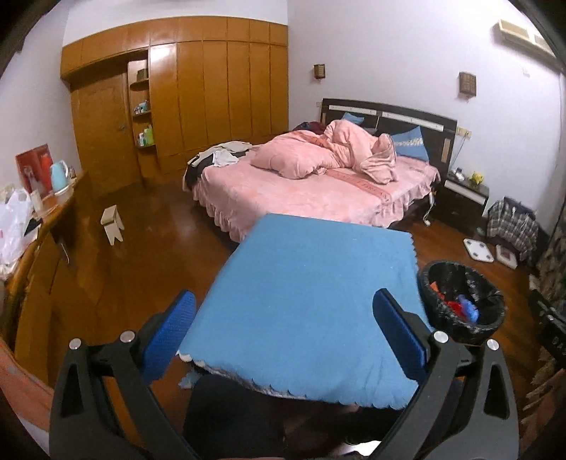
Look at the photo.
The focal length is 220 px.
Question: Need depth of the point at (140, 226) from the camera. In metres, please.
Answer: 1.806 metres

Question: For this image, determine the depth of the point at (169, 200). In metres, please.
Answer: 2.266 metres

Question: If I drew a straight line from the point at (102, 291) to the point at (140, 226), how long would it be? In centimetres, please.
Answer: 91.1 centimetres

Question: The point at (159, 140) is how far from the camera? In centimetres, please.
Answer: 244.2 centimetres

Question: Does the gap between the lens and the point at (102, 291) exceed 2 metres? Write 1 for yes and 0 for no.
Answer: 0

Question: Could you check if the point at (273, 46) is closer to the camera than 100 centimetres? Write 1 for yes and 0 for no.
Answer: 0

